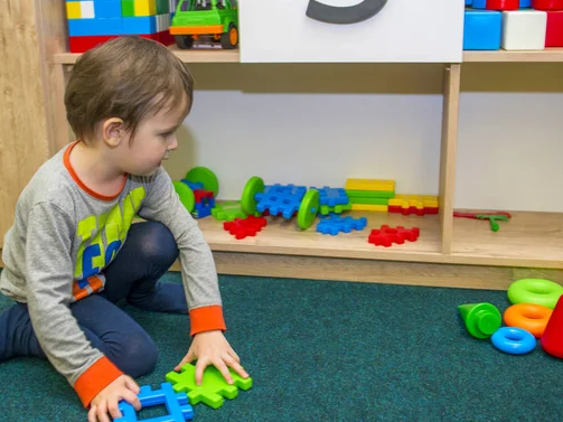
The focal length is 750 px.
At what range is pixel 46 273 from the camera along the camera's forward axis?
1065 millimetres

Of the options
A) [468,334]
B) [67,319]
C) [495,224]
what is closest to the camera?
[67,319]

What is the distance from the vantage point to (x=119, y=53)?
1.05m

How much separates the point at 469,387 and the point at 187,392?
0.43m

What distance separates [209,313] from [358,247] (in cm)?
46

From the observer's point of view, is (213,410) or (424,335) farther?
(424,335)

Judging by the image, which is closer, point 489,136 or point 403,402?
point 403,402

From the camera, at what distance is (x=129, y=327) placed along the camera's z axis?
3.92ft

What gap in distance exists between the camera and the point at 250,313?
1423 millimetres

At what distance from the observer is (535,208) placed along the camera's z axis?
5.91ft

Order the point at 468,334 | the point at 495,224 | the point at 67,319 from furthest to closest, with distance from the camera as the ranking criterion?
the point at 495,224 → the point at 468,334 → the point at 67,319

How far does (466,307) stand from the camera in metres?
1.34

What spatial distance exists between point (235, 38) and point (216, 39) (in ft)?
0.14

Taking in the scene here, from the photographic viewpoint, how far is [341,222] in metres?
1.70

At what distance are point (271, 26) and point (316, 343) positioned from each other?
2.03ft

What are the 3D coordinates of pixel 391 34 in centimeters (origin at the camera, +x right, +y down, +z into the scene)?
(21, -33, 142)

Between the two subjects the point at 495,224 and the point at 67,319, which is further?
the point at 495,224

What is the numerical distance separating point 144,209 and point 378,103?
734mm

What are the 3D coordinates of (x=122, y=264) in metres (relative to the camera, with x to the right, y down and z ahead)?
(-0.28, 0.09, 1.29)

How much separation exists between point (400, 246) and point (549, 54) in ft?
1.55

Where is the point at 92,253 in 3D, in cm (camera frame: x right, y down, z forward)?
(-30, 7, 119)

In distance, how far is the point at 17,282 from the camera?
1203 millimetres

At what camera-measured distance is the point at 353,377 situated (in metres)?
1.18
